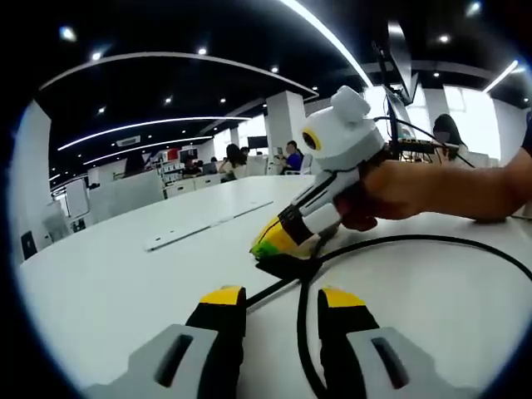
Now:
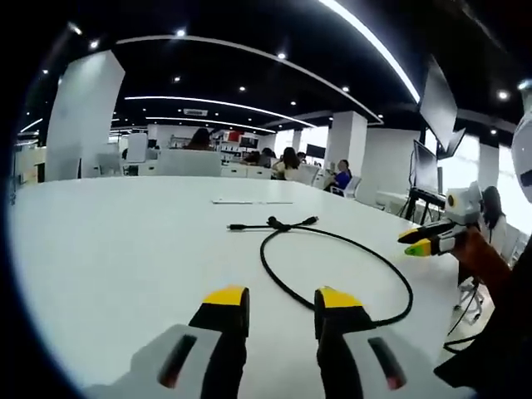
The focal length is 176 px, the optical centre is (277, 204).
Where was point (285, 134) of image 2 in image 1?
[222, 135]
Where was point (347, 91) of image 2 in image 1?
[277, 71]
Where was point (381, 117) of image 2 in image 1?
[315, 90]
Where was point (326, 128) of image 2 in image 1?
[261, 116]
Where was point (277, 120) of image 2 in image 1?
[211, 124]
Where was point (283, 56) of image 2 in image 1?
[204, 51]
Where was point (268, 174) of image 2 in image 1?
[217, 179]
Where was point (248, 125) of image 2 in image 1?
[183, 138]
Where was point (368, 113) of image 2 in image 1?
[302, 89]
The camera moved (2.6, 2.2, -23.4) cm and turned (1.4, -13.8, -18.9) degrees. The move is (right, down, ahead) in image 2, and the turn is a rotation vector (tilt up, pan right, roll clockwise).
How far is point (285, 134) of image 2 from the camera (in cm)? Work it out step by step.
Same point in image 1: (222, 135)
Lens distortion: too large to triangulate
Depth ≈ 580.0 cm
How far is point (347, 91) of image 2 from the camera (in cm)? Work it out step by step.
Same point in image 1: (277, 71)
Lens distortion: too large to triangulate
Depth ≈ 296.8 cm
